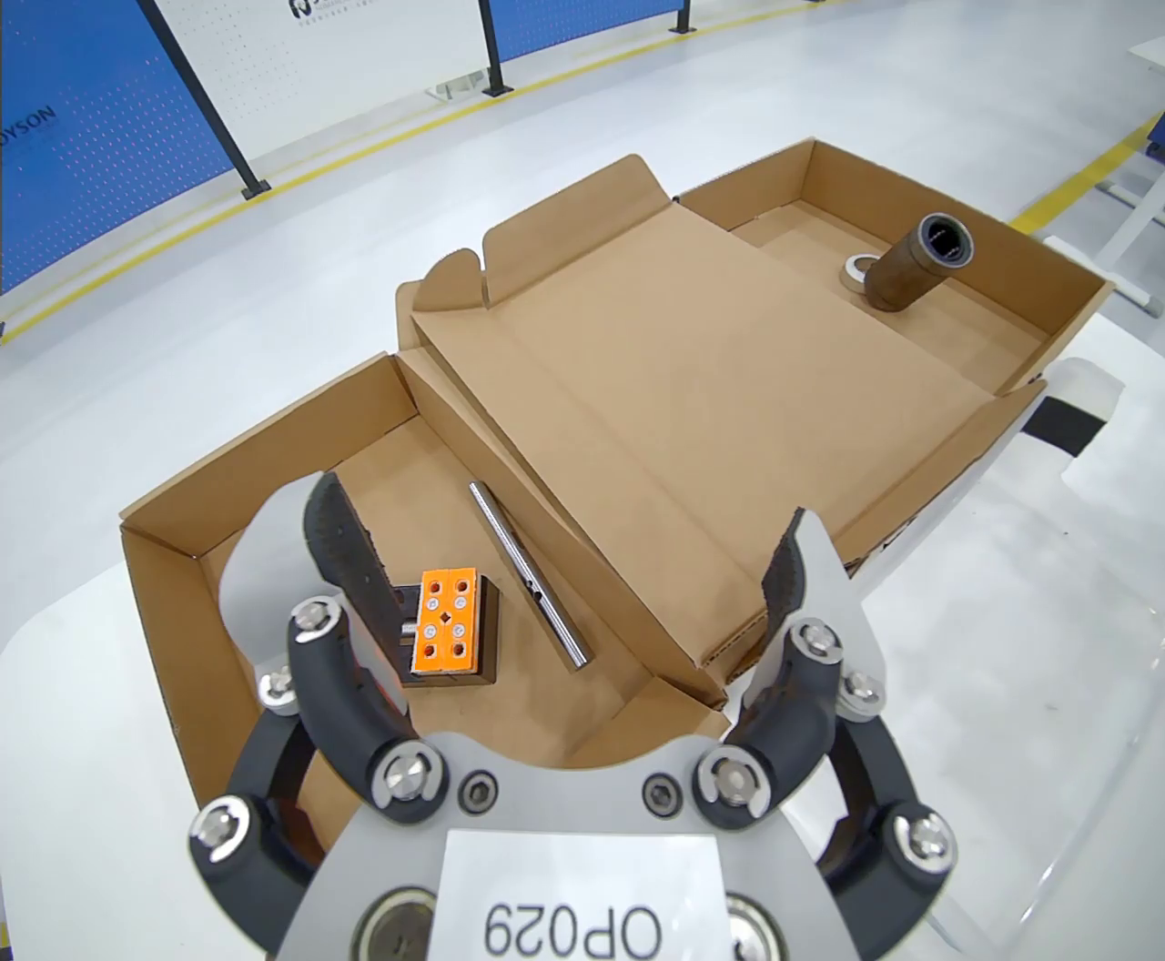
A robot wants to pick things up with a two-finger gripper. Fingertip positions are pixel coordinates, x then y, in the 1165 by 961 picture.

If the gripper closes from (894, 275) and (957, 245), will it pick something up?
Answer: Yes

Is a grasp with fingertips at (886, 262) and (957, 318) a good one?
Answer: No

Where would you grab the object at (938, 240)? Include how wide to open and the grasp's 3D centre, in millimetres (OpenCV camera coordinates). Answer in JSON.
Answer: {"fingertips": [[879, 248], [976, 270]], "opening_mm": 80, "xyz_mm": [310, -197, 354]}

